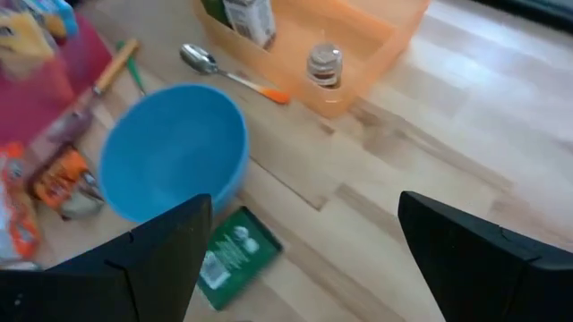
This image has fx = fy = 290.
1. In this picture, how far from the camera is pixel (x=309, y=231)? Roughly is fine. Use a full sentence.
The estimated depth of pixel (x=309, y=231) from the camera is 30 centimeters.
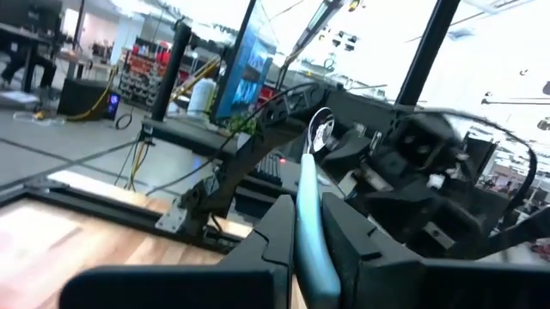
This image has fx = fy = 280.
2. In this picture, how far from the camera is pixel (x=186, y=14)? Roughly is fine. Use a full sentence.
The estimated depth of pixel (x=186, y=14) from the camera is 490 centimeters.
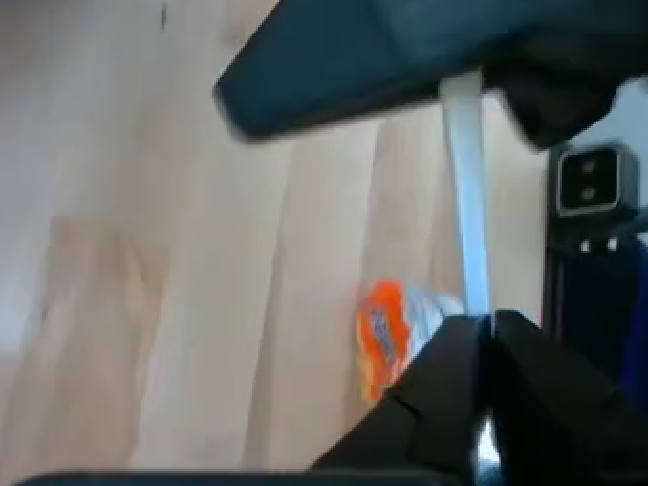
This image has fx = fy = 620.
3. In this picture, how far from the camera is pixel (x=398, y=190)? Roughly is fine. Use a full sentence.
The estimated depth of pixel (x=398, y=190) from the camera is 32 centimeters.
